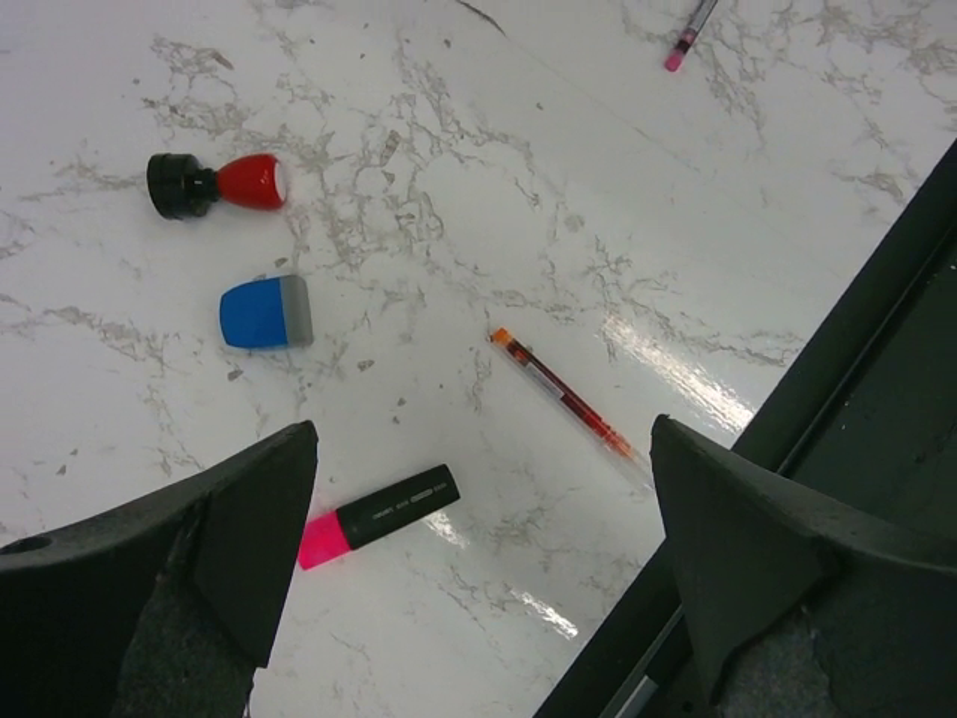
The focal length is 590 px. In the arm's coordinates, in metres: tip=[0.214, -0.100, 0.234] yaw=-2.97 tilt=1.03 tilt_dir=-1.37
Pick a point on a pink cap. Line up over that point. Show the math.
Pink cap: pixel (323, 545)
Spot straight below the gripper: (505, 443)
Error right in the image ≈ -0.110 m
Error up in the image ≈ -0.060 m
Image right, in the arm's axes = (cos(yaw), sin(yaw)) = (cos(-2.97), sin(-2.97)) = (-0.985, -0.171)
Image up, in the arm's axes = (-sin(yaw), cos(yaw)) = (0.171, -0.985)
Move = error right * image right + error up * image up = -0.110 * (-0.985, -0.171) + (-0.060) * (0.171, -0.985) = (0.098, 0.078) m
New position = tip + move = (0.214, -0.100) + (0.098, 0.078) = (0.312, -0.022) m
Distance to move = sqrt(0.098^2 + 0.078^2) = 0.125 m
Lined up before moving (within 0.02 m)? 0.125 >= 0.02, so no
